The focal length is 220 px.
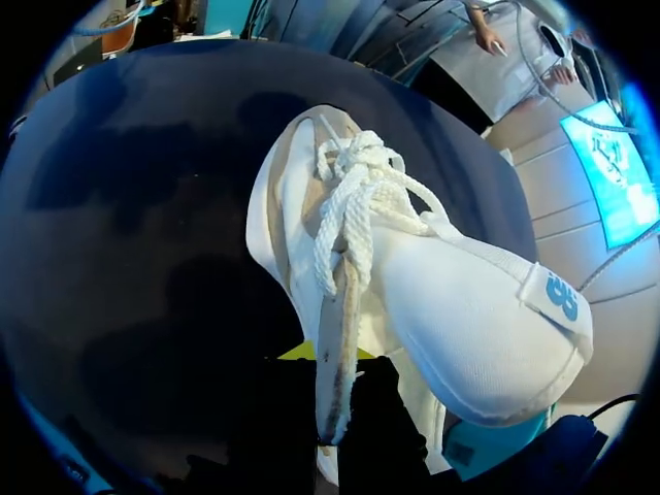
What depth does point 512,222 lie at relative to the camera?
0.407 meters

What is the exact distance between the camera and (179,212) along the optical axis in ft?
0.509

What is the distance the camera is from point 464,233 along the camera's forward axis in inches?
11.48

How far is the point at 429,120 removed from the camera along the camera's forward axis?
0.334 metres

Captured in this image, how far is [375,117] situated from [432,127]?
14.8cm

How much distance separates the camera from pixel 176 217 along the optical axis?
153 millimetres

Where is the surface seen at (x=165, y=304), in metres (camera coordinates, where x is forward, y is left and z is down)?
(0.137, 0.131, 0.042)

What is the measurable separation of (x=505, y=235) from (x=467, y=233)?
7.51 inches

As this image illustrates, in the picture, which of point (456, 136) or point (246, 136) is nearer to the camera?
point (246, 136)

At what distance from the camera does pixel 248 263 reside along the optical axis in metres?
0.171

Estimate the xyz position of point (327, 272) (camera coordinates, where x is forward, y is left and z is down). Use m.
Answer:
(0.085, 0.000, 0.008)

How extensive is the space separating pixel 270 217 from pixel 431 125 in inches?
15.00

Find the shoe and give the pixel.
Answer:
(413, 279)

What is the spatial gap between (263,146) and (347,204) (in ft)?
0.511

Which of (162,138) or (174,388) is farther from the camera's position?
(162,138)

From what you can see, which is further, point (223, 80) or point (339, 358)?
point (223, 80)

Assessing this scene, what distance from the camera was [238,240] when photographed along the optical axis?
17.1 centimetres

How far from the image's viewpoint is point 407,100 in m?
0.324
